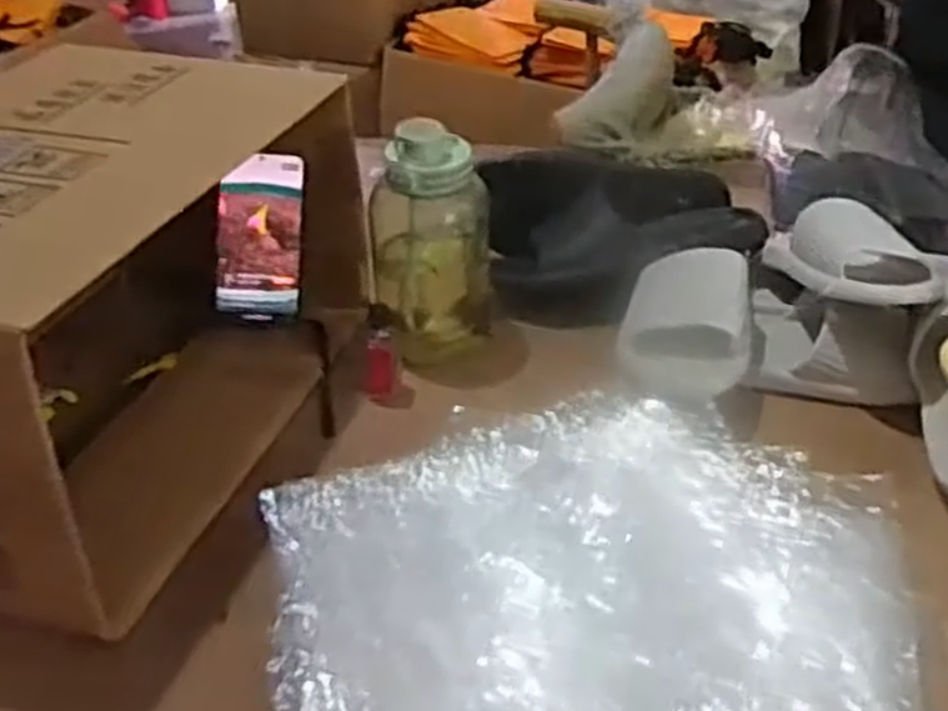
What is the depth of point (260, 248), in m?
0.906
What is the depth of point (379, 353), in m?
0.854
